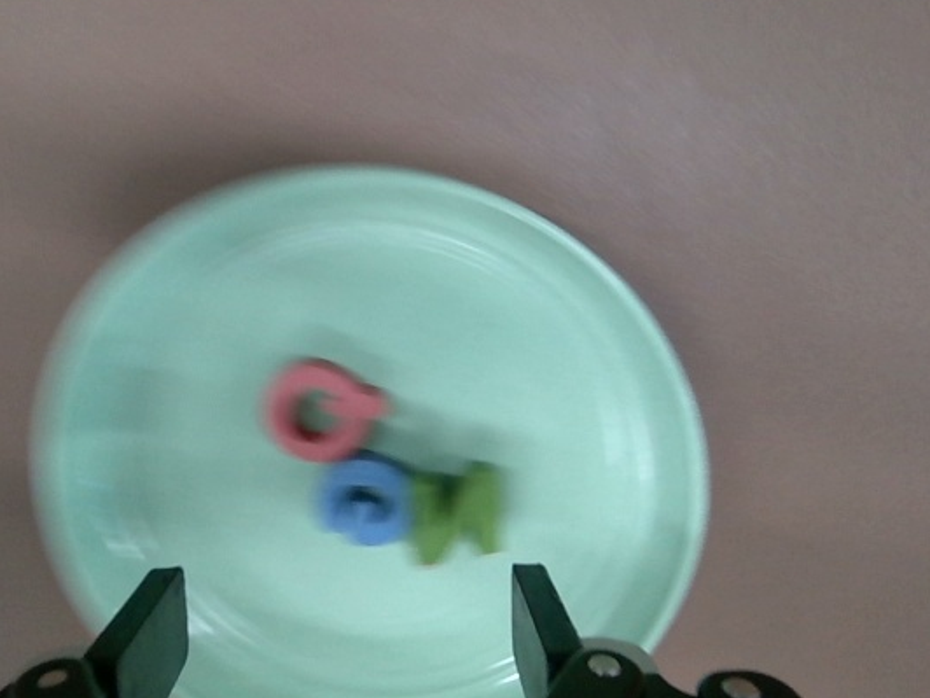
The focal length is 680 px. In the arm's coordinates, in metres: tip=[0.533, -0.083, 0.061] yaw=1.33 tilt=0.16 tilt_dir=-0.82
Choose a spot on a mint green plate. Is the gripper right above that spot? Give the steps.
Mint green plate: pixel (518, 359)
Going straight down, the gripper lands at: (370, 487)
Offset right in the image ≈ 0.046 m
Offset up in the image ≈ 0.041 m
Image right, in the arm's axes = (cos(yaw), sin(yaw)) = (cos(1.33), sin(1.33)) = (0.238, 0.971)
Image up, in the arm's axes = (-sin(yaw), cos(yaw)) = (-0.971, 0.238)
Move = offset right · image right + offset up · image up = 0.046 · (0.238, 0.971) + 0.041 · (-0.971, 0.238) = (-0.029, 0.054) m
New position = tip + move = (0.533, -0.083) + (-0.029, 0.054) = (0.504, -0.029) m
Distance to move = √((-0.029)² + 0.054²) = 0.061 m
Lined up (within 0.02 m)? 0.061 ≥ 0.02, so no
